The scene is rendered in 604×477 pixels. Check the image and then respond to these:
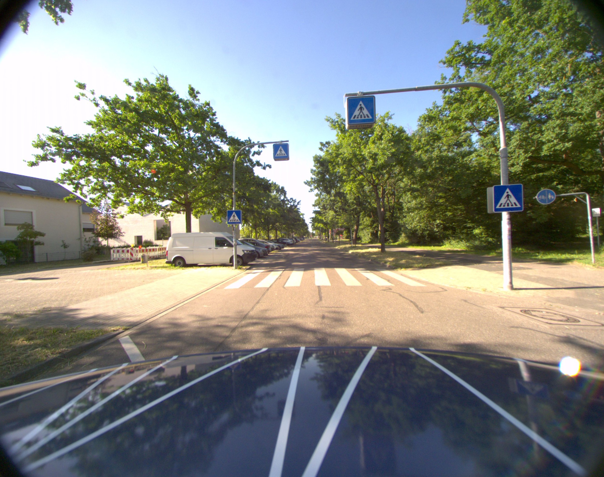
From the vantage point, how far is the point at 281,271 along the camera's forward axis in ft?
35.3

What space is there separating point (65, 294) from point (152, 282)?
246 cm

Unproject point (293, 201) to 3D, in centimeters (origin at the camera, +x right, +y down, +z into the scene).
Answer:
(-272, -1163, 6282)

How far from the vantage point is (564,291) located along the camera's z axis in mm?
6017

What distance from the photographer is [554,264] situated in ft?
30.6

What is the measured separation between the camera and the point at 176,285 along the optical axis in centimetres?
825

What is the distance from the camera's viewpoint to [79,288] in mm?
8189

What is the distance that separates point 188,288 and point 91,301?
2543mm

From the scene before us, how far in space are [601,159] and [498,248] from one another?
24.8 ft

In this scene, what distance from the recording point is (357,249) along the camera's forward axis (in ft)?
80.5

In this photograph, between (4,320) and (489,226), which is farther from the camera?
(489,226)

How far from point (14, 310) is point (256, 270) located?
7965 millimetres

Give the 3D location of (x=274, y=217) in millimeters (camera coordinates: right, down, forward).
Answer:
(-5365, -4415, 39948)

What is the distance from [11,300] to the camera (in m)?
6.55

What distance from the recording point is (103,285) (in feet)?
27.9

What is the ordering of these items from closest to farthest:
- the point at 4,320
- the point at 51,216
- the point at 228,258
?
the point at 4,320 < the point at 228,258 < the point at 51,216

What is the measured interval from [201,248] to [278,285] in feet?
22.8

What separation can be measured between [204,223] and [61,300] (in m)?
39.5

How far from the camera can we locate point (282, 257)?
1866 cm

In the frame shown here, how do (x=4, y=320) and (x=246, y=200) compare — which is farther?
(x=246, y=200)

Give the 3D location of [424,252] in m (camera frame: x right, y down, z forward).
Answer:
(10.14, 0.95, 17.74)

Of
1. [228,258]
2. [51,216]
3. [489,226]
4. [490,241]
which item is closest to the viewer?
[228,258]
